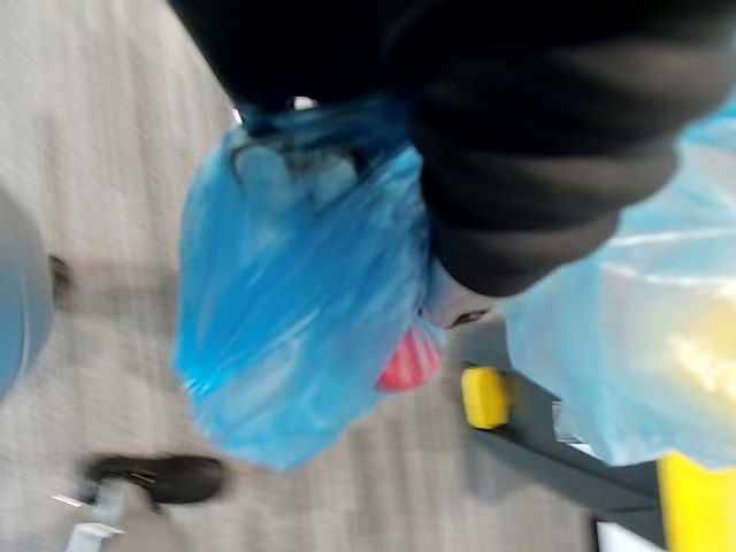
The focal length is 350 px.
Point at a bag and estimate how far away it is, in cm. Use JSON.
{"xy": [305, 229], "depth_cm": 8.1}
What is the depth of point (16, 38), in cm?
50.3
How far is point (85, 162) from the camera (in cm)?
52.3
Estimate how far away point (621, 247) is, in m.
0.117
